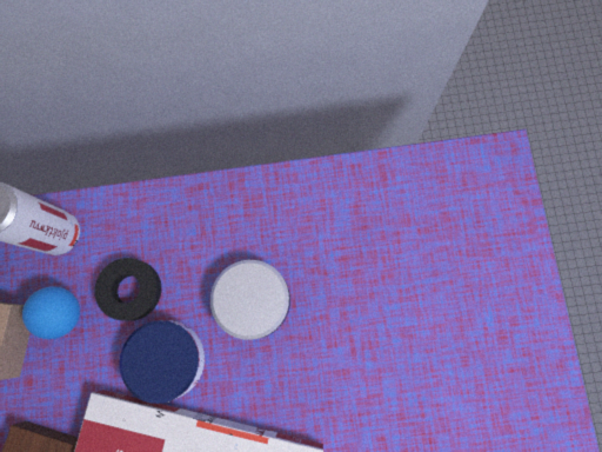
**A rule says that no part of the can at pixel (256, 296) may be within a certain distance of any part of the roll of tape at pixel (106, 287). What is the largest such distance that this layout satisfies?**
approximately 6.4 centimetres

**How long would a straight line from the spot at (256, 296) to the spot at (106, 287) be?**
approximately 17.2 centimetres

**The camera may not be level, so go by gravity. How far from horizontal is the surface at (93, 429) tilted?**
approximately 0°

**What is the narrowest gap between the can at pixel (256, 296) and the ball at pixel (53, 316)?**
approximately 14.7 centimetres

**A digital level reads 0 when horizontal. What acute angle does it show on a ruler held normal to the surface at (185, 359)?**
approximately 90°

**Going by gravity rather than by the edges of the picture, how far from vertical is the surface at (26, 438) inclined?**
approximately 89°

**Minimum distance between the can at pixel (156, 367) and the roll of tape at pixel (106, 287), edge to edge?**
approximately 1.2 centimetres

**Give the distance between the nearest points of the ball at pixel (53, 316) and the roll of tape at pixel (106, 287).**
approximately 1.8 centimetres

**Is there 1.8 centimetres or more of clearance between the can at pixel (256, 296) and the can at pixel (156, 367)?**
yes

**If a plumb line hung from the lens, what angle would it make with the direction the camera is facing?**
approximately 12°

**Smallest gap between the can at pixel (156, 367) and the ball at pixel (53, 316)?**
approximately 6.1 centimetres

